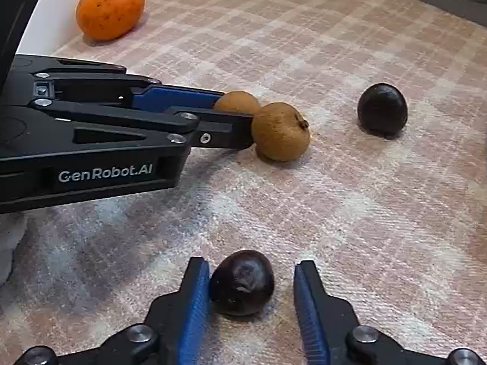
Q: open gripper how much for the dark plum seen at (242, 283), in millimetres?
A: Looks like 21 millimetres.
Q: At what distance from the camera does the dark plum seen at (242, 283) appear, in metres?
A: It's about 0.110 metres away.
